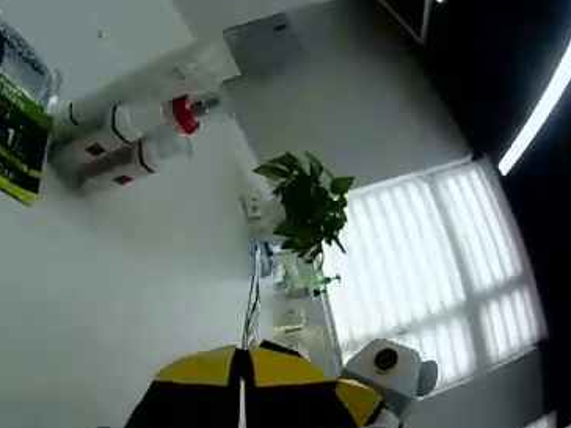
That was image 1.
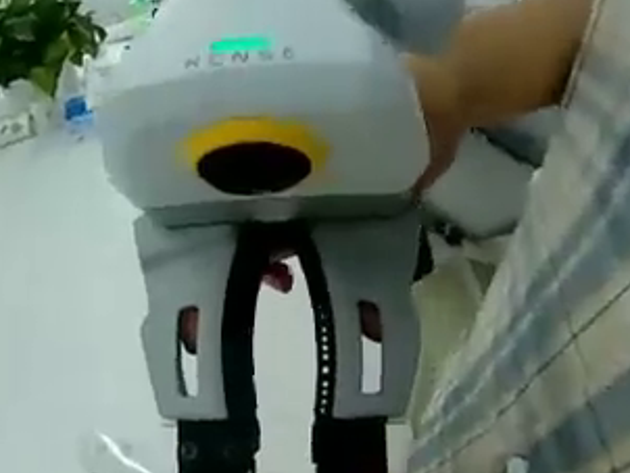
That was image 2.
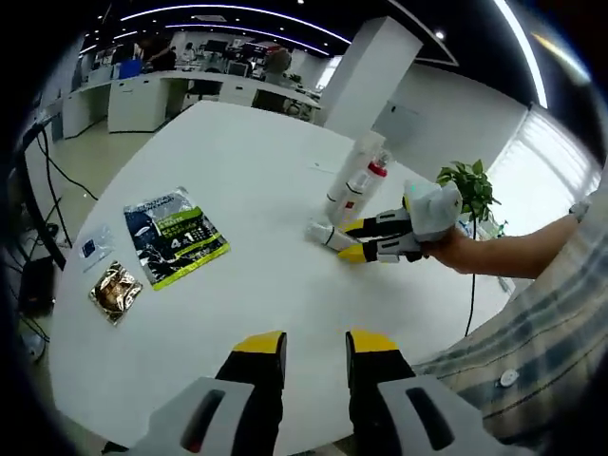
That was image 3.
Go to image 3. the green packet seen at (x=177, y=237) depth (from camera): 8.6 inches
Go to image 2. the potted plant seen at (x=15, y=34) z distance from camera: 24.4 inches
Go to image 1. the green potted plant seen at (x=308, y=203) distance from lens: 41.5 inches
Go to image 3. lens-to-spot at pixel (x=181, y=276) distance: 7.6 inches
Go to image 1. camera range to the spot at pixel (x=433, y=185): 101.8 inches
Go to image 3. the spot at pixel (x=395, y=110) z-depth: 107.1 inches
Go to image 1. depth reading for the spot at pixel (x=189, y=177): 24.4 inches
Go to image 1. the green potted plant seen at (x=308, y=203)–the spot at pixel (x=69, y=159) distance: 33.5 inches
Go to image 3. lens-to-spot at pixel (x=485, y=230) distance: 44.7 inches
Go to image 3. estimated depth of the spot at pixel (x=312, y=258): 11.8 inches
